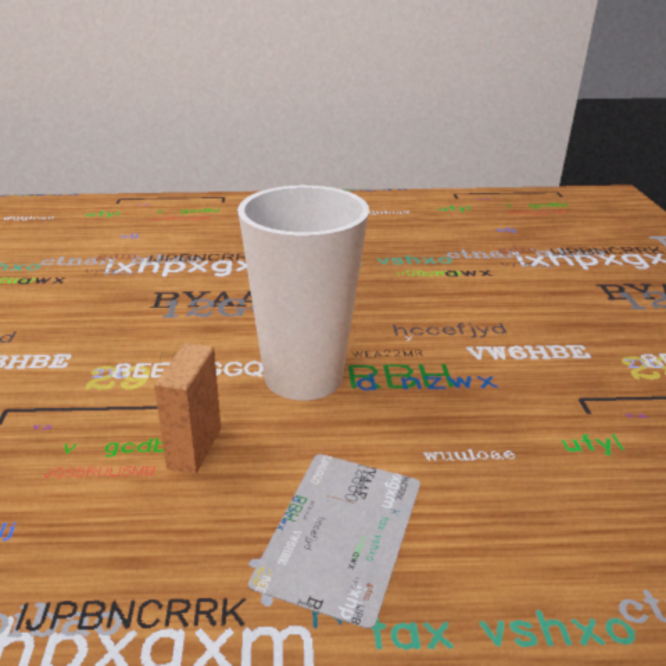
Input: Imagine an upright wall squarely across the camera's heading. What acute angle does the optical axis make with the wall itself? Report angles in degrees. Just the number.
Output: 58
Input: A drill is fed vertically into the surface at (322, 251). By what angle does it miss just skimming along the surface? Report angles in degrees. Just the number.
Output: 5
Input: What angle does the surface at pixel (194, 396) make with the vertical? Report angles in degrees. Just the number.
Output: 0
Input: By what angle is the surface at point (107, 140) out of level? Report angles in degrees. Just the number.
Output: 90
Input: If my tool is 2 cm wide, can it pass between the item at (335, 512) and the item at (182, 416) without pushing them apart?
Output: Yes
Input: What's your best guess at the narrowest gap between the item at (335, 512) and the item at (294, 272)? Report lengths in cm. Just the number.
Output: 5
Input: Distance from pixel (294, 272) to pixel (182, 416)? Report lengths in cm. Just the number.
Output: 9
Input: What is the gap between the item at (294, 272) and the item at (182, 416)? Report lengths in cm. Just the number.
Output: 4
